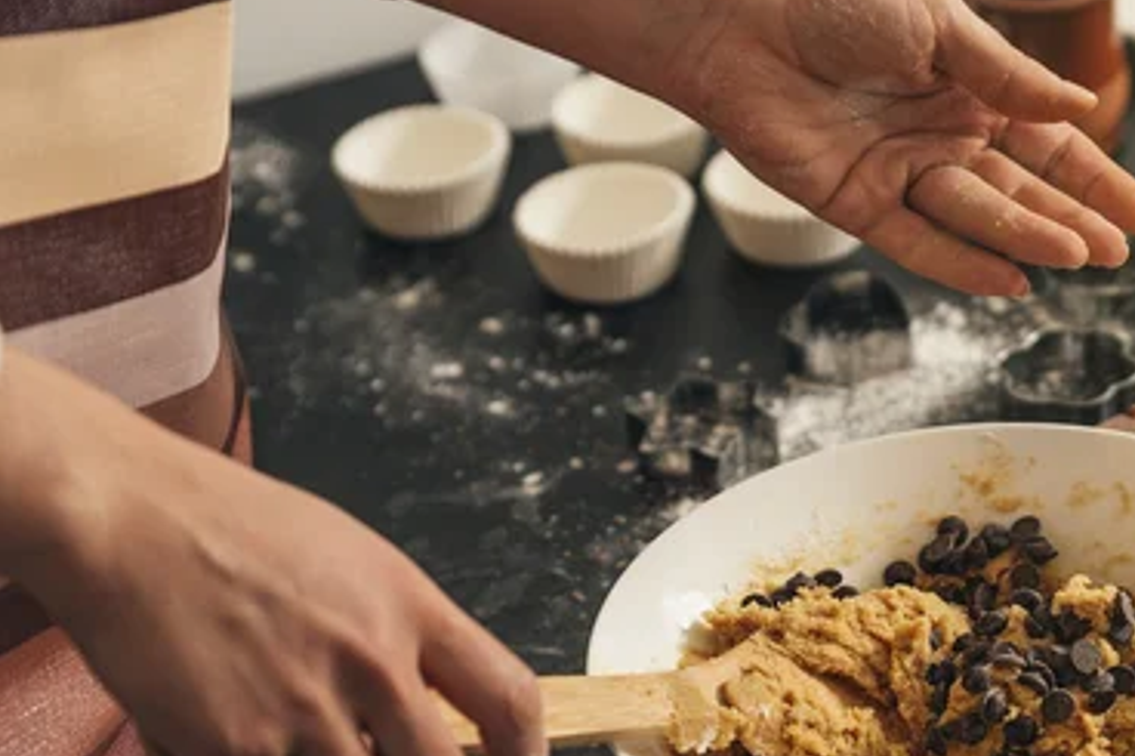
Depth check: which is nearer the camera, the cookie dough or the white paper muffin liner at (424, 171)? Tell me briefly.
Answer: The cookie dough, I think.
Depth check: which is nearer the camera, the white bowl at (1093, 532) or the metal cookie cutter at (1068, 374)? Tell me briefly.
Answer: The white bowl, I think.
Is the white paper muffin liner at (424, 171) small enough across to fit a 10 centimeters opening? Write 1 for yes and 0 for no.
Answer: 1
